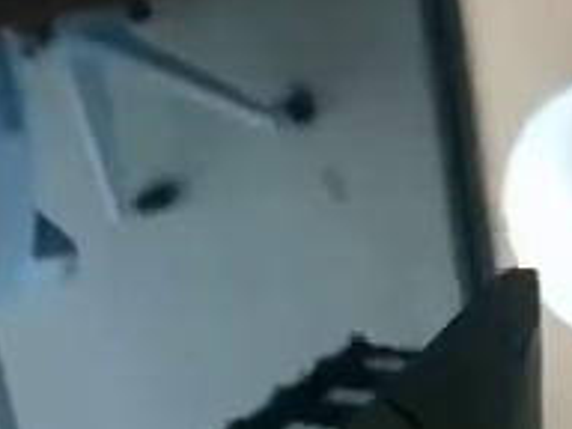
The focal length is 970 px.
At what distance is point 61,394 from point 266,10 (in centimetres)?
107.6

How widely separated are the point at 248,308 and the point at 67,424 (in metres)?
0.69

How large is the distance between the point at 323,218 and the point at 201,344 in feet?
1.39

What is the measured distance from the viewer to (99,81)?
69.66 inches

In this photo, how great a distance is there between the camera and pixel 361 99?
148.0cm

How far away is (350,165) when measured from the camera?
1539mm

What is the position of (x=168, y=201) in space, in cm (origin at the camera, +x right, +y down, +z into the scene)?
(-19.5, -2.6, 182.6)

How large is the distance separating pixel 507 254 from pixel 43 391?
6.658ft

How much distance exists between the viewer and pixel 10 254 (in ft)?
4.28

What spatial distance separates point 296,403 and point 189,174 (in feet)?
3.84

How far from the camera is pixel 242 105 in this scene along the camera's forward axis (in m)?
1.59

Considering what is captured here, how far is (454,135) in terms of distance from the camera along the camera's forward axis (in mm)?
388

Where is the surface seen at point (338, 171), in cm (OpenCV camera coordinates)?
(8.5, -6.8, 155.7)

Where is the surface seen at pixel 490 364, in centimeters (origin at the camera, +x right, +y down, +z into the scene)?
(1.7, 1.2, 7.9)

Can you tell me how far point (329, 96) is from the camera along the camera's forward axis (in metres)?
1.52

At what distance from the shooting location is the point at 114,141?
1844 millimetres

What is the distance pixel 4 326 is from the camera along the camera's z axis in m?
2.32
